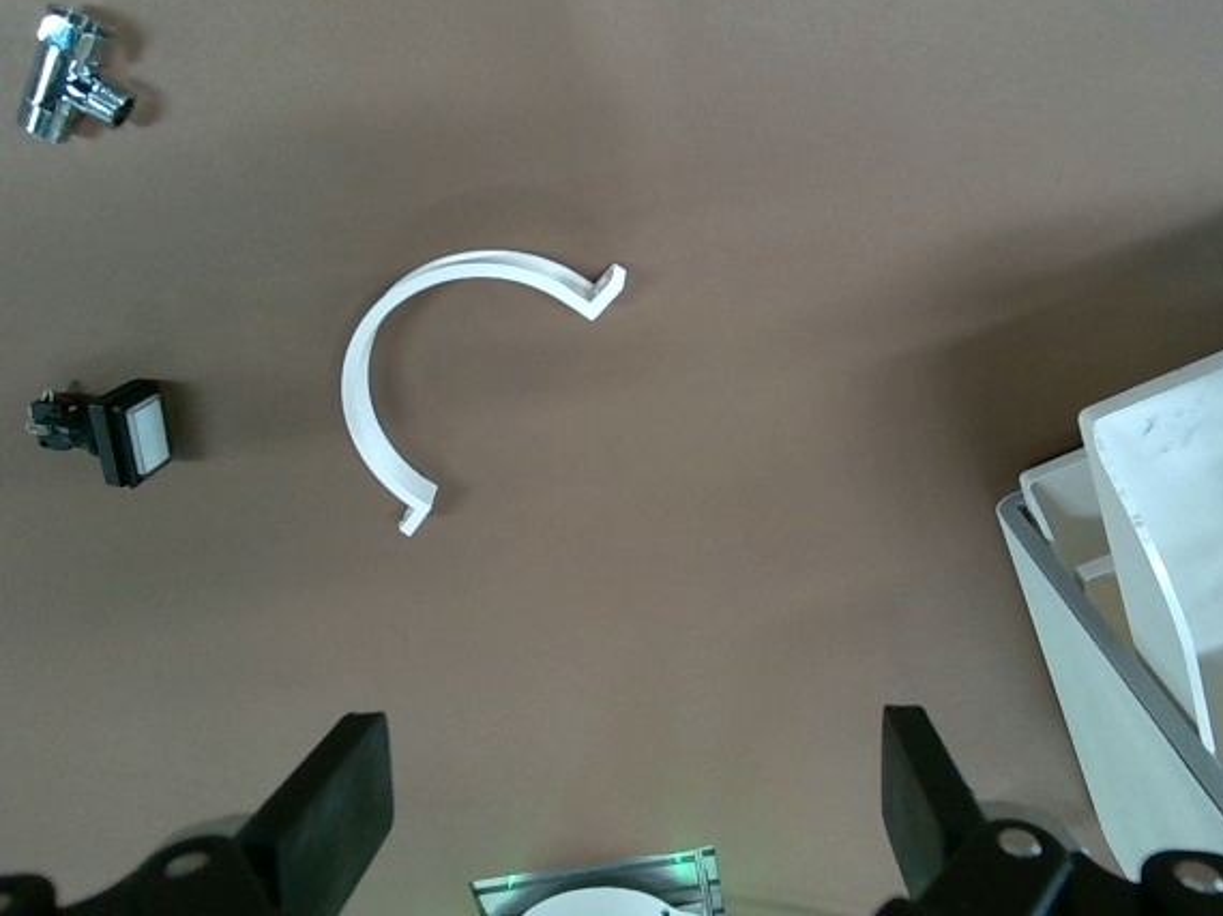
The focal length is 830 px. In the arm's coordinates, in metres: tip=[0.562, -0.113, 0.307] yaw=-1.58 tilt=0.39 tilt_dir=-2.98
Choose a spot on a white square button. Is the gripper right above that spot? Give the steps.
White square button: at (119, 432)
Spot straight below the gripper: (628, 261)
Error right in the image: about -0.268 m
Error up in the image: about -0.068 m
Image right, in the arm's axes = (cos(yaw), sin(yaw)) = (cos(-1.58), sin(-1.58)) = (-0.009, -1.000)
Image up, in the arm's axes = (-sin(yaw), cos(yaw)) = (1.000, -0.009)
Move = error right * image right + error up * image up = -0.268 * (-0.009, -1.000) + (-0.068) * (1.000, -0.009) = (-0.066, 0.269) m
Goal = tip + move = (0.562, -0.113) + (-0.066, 0.269) = (0.496, 0.156) m
Length of the move = sqrt((-0.066)^2 + 0.269^2) = 0.277 m
Lined up (within 0.02 m)? 0.277 >= 0.02, so no
